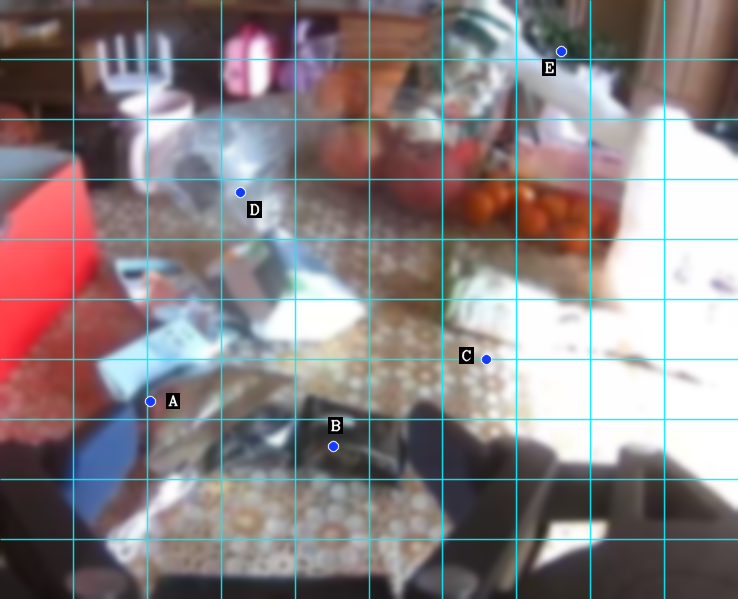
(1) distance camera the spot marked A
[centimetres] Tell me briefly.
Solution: Somewhere near 33 cm.
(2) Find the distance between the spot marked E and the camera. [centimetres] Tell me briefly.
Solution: Looks like 151 cm.
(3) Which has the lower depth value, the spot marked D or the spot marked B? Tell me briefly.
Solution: It's the spot marked B.
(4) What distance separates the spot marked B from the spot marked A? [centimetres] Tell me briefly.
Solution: I get 11 cm.
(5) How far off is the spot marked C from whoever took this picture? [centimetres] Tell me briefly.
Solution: It's 45 cm away.
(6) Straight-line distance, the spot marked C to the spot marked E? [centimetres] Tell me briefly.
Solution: Just about 137 cm.
